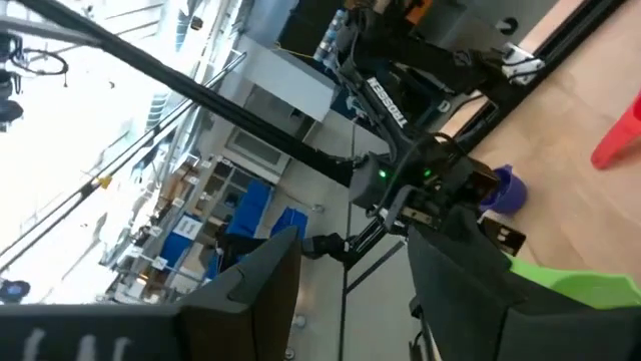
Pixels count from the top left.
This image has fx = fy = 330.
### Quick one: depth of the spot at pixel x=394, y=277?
2335 mm

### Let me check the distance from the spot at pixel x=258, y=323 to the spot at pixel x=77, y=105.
4151 mm

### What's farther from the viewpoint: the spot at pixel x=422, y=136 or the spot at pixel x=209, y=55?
the spot at pixel x=209, y=55

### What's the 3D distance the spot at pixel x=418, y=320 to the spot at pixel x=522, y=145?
386 mm

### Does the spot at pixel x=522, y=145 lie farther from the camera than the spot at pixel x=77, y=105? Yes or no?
no

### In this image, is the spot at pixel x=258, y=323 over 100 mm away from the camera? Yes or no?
no

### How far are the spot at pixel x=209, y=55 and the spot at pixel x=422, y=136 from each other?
4982 mm

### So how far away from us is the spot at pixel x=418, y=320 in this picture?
626 mm

